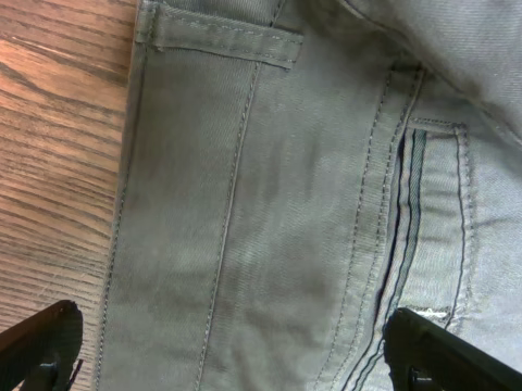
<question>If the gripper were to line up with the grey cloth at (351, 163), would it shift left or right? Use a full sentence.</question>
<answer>In the photo, the grey cloth at (351, 163) is found to the right of the gripper.</answer>
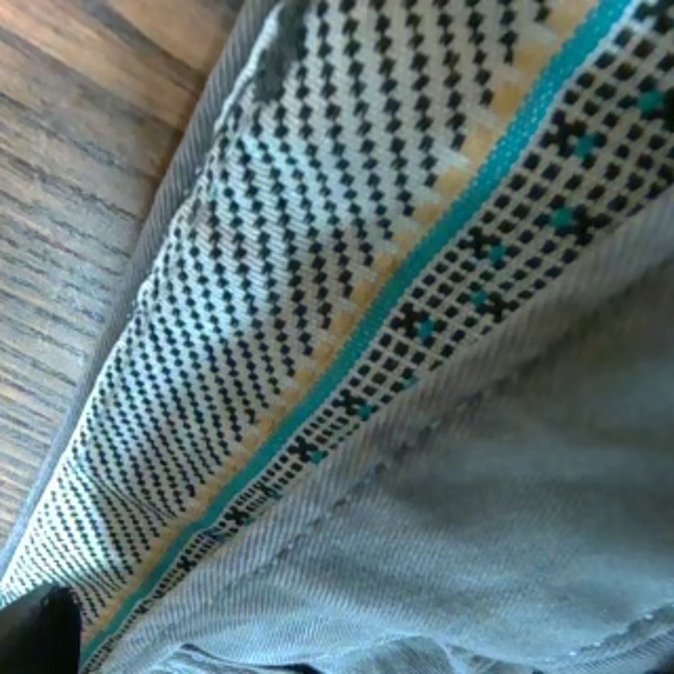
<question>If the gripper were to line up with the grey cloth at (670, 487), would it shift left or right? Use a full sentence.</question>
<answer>In the photo, the grey cloth at (670, 487) is found to the right of the gripper.</answer>
